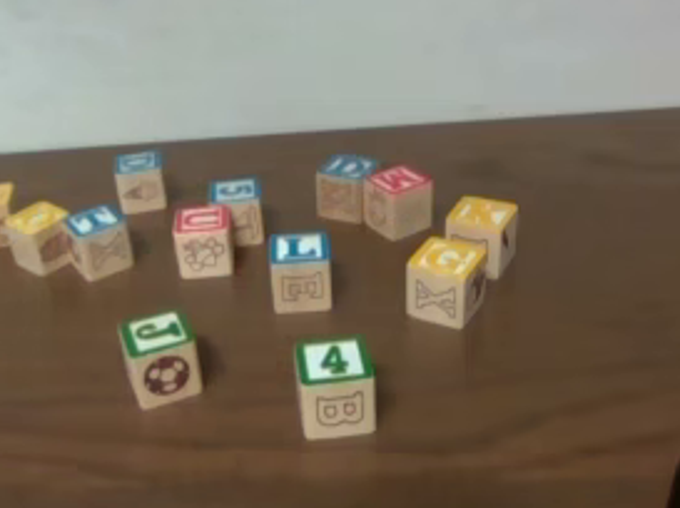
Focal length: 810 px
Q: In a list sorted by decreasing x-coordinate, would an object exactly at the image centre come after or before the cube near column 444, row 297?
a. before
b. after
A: b
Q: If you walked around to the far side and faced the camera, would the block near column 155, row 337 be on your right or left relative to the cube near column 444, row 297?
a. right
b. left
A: a
